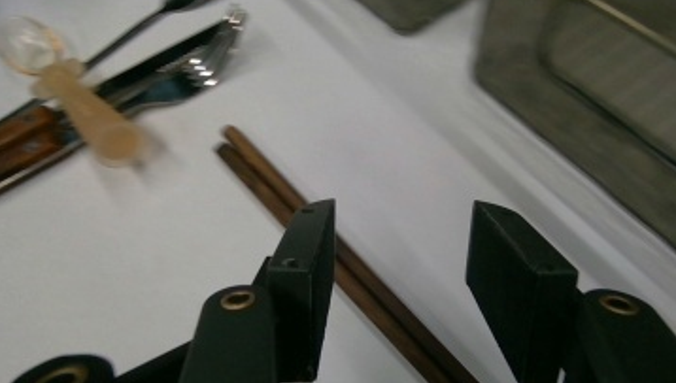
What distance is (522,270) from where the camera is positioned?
0.072 m

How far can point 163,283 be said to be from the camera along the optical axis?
16.0 cm

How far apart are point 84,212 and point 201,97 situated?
7.4cm

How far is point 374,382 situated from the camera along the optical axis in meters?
0.130

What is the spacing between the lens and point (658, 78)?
16.2cm

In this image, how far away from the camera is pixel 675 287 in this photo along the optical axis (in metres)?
0.132

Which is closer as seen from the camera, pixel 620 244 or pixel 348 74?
pixel 620 244

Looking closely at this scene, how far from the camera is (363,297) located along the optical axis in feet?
0.476

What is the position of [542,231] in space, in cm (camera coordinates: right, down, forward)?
(7.7, 1.5, 14.8)

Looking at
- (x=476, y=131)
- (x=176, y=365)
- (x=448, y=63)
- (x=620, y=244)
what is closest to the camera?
(x=176, y=365)

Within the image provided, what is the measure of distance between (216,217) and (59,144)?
0.284 feet

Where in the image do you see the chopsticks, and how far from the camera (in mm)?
(344, 283), 149 mm

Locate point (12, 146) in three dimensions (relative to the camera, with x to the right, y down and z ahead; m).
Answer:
(-0.147, -0.020, 0.194)

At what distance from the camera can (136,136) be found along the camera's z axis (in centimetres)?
18.0

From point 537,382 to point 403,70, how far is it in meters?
0.157

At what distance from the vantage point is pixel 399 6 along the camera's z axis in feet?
0.647

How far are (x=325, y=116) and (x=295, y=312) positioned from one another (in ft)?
0.431

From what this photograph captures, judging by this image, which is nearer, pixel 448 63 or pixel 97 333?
pixel 97 333
